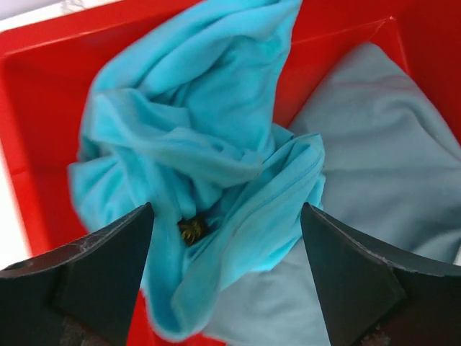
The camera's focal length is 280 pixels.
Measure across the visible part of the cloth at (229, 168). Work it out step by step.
Physical size ≈ 14.7 cm
Edges: (142, 38), (286, 252)
Size in the image = √((286 - 142)² + (252 - 38)²) = 258 px
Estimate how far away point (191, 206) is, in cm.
15.1
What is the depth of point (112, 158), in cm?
16.5
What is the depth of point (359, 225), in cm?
18.2
